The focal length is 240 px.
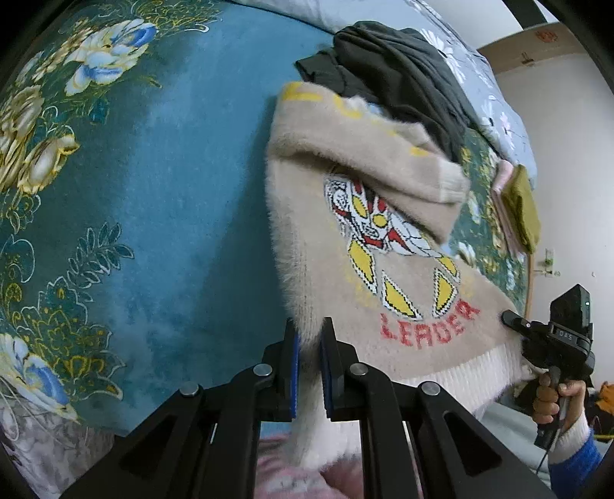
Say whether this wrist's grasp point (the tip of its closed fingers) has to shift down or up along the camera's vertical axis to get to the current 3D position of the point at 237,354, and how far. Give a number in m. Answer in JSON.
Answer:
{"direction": "down", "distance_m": 0.075}

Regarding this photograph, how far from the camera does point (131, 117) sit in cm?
19.8

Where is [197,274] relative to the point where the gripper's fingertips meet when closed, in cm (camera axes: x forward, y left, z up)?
(11.3, 12.1, 2.1)

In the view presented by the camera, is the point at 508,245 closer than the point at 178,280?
No

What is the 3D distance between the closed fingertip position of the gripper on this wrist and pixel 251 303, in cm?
15.2

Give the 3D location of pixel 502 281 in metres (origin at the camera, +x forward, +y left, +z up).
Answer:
(0.567, -0.635, -0.061)

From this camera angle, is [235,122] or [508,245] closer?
[235,122]

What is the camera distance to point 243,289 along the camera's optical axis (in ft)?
0.867

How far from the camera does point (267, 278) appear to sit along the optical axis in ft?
0.902

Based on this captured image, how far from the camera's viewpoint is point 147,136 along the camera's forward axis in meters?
0.212

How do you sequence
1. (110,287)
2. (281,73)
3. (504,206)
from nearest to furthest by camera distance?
(110,287) < (281,73) < (504,206)

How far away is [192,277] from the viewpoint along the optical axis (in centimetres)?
24.1

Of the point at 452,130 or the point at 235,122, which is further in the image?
the point at 452,130

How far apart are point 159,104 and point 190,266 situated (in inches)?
8.81

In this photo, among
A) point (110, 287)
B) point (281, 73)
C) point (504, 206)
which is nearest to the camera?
point (110, 287)

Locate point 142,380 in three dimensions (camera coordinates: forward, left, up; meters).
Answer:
(0.207, 0.198, -0.143)

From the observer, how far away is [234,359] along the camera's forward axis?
0.839 feet

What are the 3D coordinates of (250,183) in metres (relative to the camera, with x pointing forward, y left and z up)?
(0.268, 0.067, 0.095)

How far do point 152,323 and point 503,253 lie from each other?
0.890 meters

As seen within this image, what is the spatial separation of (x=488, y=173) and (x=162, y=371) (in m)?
0.877

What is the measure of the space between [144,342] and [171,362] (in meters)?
0.040

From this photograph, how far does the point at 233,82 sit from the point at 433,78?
0.372 metres

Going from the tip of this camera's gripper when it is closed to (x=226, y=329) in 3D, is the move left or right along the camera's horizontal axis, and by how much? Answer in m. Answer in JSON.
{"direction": "left", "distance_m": 0.093}

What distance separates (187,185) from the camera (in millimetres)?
238

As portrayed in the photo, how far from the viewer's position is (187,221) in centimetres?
23.9

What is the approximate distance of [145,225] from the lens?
0.717 ft

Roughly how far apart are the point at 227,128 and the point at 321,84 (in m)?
0.164
